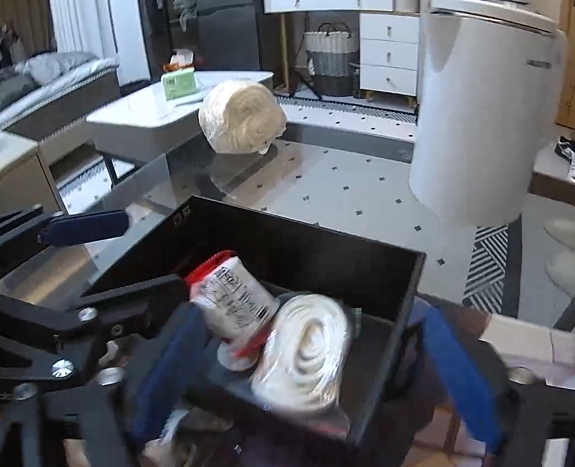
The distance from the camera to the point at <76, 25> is 232.6 cm.
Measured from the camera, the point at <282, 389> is 18.3 cm away.
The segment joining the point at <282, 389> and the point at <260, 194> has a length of 24.4 cm.
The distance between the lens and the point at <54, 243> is 16.2 cm.
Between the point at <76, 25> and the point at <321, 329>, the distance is 364.7 cm.
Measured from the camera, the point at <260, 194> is 38.4 cm away.
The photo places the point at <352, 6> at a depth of 152.6 cm.
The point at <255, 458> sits 16.4 cm from the camera.
